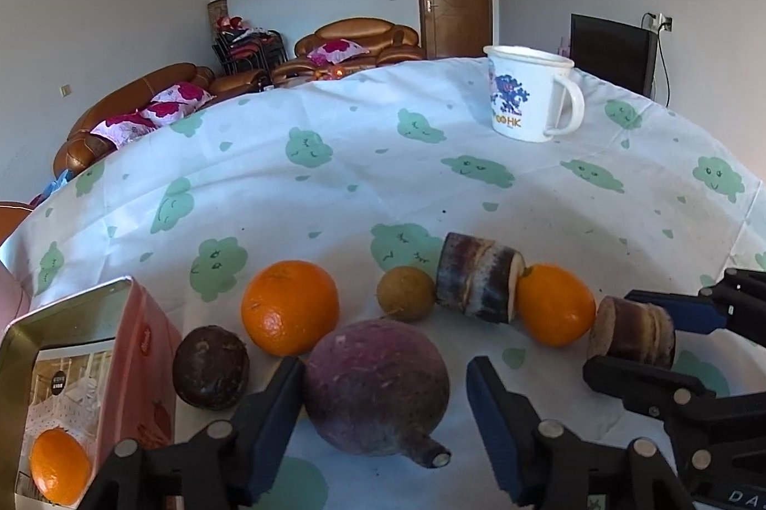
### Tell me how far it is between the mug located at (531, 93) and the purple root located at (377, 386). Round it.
Approx. 31 cm.

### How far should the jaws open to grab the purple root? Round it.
Approx. 5 cm.

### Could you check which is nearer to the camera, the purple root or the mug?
The purple root.

